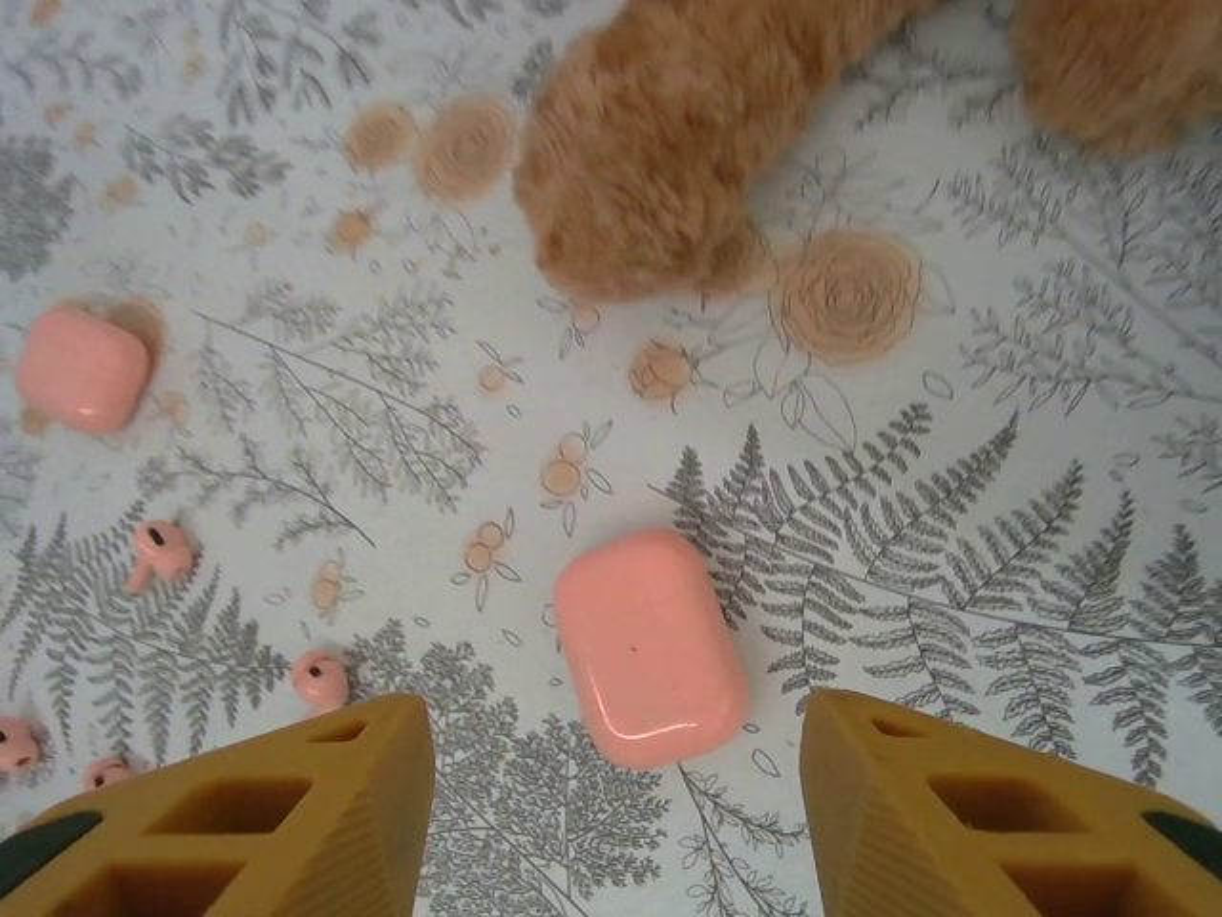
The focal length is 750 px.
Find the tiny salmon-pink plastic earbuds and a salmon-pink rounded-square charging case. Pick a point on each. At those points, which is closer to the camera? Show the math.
Tiny salmon-pink plastic earbuds: pixel (157, 553), depth ≈ 27.3 cm
Salmon-pink rounded-square charging case: pixel (646, 646), depth ≈ 19.3 cm
Comparison: 19.3 < 27.3
Closer to the camera: salmon-pink rounded-square charging case
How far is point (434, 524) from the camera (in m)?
0.247
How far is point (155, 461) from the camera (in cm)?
29.8
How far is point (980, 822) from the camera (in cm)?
7.3
